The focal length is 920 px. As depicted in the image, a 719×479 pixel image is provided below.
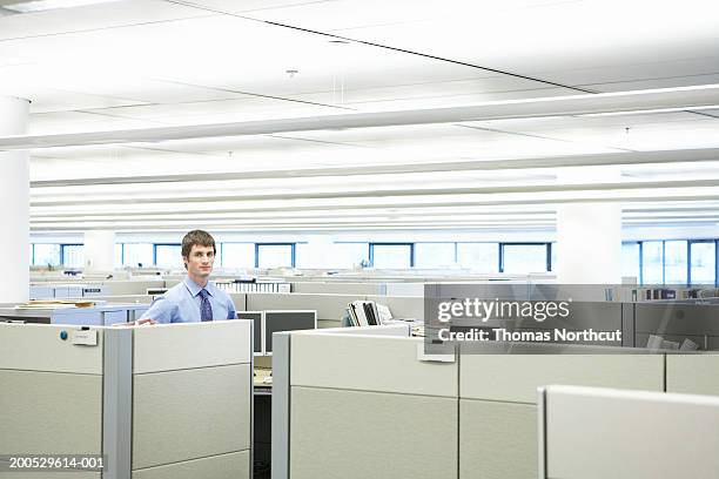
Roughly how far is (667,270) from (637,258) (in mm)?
902

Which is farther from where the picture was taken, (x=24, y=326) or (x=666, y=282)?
(x=666, y=282)

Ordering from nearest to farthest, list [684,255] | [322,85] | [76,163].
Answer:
[322,85] < [76,163] < [684,255]

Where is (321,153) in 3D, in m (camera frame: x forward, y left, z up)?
(9.29, 0.39, 0.87)

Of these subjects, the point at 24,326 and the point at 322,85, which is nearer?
the point at 24,326

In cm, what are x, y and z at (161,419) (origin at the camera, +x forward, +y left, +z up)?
(391, 84, -77)

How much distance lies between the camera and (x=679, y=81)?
579 cm

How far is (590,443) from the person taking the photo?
5.21 ft

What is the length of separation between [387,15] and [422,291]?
523 centimetres

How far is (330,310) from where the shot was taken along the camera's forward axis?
650cm

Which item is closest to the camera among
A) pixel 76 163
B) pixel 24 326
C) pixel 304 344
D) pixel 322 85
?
pixel 304 344

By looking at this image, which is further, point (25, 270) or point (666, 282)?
point (666, 282)

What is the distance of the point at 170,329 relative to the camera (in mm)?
3959

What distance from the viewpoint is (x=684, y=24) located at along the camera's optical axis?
14.5 ft

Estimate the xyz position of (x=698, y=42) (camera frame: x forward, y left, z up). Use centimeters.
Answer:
(480, -177, 103)

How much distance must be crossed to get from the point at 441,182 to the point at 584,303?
4949mm

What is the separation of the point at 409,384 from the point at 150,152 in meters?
6.78

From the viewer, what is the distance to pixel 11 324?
3990 mm

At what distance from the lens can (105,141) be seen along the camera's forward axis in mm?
5164

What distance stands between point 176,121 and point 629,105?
4300 millimetres

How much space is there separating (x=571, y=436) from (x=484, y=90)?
4738 millimetres

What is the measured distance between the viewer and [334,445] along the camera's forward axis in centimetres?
315

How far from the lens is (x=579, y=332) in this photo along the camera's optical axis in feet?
9.99
